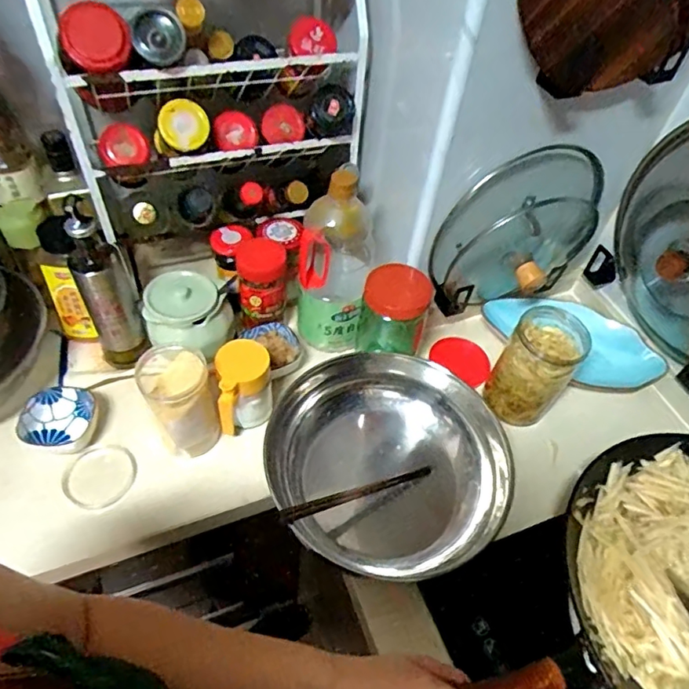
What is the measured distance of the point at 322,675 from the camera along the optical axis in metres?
0.395

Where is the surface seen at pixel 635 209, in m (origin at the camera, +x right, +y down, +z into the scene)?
(0.436, -0.202, 0.784)

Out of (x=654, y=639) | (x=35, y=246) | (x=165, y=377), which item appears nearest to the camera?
(x=654, y=639)

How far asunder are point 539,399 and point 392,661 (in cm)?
43.7

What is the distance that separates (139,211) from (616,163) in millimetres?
682

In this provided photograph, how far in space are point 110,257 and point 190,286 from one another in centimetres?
12.8

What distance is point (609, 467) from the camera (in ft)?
1.975

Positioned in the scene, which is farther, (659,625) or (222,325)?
(222,325)

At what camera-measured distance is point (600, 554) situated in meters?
0.553

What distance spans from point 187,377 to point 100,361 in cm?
23.6

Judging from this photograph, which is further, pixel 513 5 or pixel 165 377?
pixel 165 377

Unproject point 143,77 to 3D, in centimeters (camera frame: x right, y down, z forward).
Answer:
(-24.3, -32.3, 63.3)

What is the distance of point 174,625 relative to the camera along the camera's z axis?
41.8 centimetres

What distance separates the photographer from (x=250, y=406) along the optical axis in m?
0.721

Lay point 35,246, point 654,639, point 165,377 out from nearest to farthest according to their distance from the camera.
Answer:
point 654,639, point 165,377, point 35,246

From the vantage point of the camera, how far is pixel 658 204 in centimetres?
75.8

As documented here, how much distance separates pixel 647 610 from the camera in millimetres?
503

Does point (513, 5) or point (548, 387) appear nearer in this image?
point (513, 5)

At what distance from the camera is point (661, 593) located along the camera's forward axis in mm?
502

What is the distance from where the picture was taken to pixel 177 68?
63.1 centimetres

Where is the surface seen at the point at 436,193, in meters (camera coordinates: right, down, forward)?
(0.121, -0.199, 0.688)

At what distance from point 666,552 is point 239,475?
0.498 m

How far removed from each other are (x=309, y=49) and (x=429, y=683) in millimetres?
745
